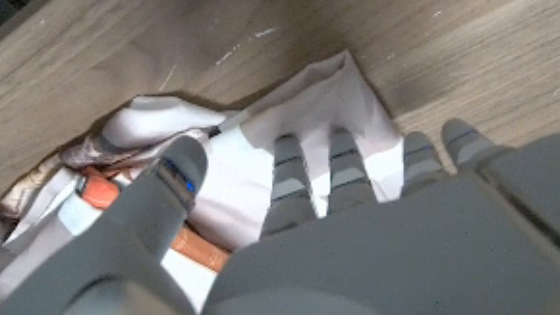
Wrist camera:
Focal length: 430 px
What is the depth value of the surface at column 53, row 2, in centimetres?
Maybe 17.0 cm.
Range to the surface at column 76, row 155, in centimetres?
It's 23.8 cm away.
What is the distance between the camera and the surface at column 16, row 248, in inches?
Around 10.7 in.
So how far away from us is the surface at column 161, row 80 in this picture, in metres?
The surface at column 161, row 80 sits about 0.205 m away.
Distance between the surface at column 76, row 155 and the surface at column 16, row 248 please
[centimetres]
Roughly 7.9 cm in a straight line.
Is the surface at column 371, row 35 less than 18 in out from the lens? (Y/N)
Y
